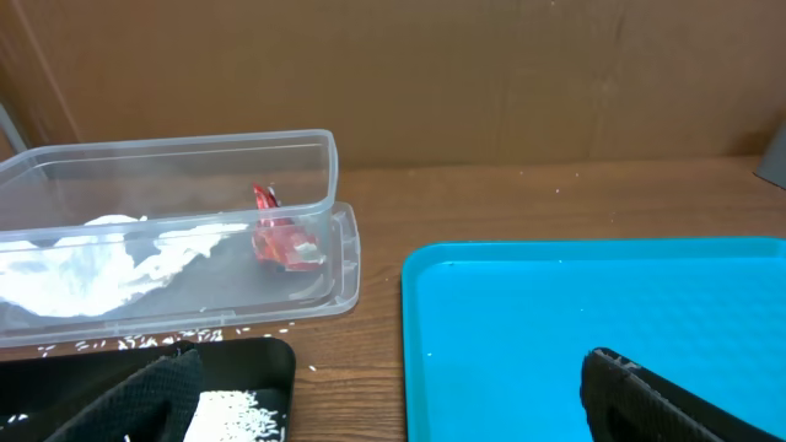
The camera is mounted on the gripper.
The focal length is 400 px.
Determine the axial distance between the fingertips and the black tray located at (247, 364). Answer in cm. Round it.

13 centimeters from the fingertips.

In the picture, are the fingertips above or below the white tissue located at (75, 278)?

The fingertips appear below the white tissue located at (75, 278) in the picture.

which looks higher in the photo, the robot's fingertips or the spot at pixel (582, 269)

The spot at pixel (582, 269) is higher in the photo.

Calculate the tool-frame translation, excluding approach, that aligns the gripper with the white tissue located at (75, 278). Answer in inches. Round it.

It's 10 inches to the left and 4 inches down.

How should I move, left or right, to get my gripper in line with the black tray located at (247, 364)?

Left, I think.

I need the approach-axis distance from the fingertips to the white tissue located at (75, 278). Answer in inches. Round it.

It's 7 inches.

